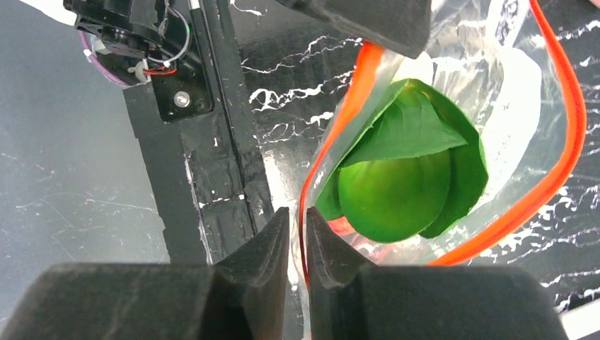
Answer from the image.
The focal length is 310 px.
The camera is separated from the spot at pixel (107, 141) by 15.8 inches.
Looking at the spot at pixel (81, 253) and the spot at pixel (574, 234), what sits nearer the lens is the spot at pixel (574, 234).
In this image, the depth of the spot at pixel (109, 216) is roughly 16.2 inches.
From the spot at pixel (109, 216) to the spot at pixel (574, 234) it is 23.0 inches.
Measured from the camera, the spot at pixel (226, 282) is 1.6 inches away.
